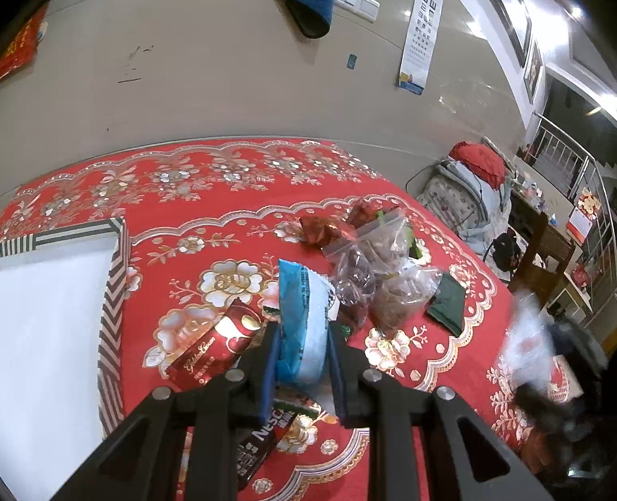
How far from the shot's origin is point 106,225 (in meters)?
0.17

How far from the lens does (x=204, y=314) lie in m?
0.17

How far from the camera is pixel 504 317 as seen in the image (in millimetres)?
272

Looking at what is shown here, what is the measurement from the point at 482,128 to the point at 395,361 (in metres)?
1.78

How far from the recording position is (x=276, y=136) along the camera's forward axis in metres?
0.58

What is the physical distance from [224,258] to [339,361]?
173mm

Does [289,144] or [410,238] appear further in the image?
[289,144]

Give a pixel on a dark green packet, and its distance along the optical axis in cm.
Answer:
[448, 306], 24.2 cm

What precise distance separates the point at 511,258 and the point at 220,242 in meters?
1.35

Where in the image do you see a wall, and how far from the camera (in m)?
(226,92), 0.443 m

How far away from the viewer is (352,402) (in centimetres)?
6.6

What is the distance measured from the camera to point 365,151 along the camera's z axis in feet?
2.67

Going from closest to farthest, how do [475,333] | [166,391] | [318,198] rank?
[166,391] → [475,333] → [318,198]

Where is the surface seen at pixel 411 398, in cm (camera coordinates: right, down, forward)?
(3.6, 5.0, 6.7)

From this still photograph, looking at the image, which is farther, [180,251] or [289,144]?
[289,144]

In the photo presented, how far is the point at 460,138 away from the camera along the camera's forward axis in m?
1.12

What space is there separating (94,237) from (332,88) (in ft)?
2.17

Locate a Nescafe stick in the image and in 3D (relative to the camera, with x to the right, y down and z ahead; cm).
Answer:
[261,441], at (-2.7, 11.1, 10.8)

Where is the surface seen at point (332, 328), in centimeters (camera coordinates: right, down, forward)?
(1.1, 3.7, 11.0)

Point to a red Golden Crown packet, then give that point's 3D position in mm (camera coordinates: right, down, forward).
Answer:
(213, 354), at (-64, 69, 145)

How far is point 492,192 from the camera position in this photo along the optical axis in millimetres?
1060
